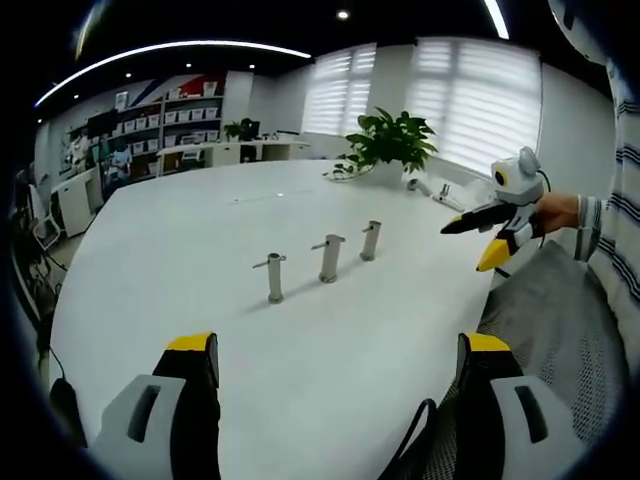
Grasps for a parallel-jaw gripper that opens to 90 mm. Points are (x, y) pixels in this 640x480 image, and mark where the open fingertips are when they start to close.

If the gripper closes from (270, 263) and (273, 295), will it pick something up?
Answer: Yes

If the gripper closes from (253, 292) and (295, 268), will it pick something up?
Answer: Yes

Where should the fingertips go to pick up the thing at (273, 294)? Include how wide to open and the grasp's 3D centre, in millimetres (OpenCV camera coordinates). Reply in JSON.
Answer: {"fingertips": [[255, 278], [291, 278]], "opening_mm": 41, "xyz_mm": [-70, 39, 231]}

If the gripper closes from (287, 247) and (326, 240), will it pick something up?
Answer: No

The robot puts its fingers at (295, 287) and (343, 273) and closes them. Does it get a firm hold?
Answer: No

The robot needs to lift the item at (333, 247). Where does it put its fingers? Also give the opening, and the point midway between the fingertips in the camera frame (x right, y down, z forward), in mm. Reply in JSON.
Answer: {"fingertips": [[303, 259], [345, 251]], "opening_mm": 64, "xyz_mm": [-13, 14, 287]}

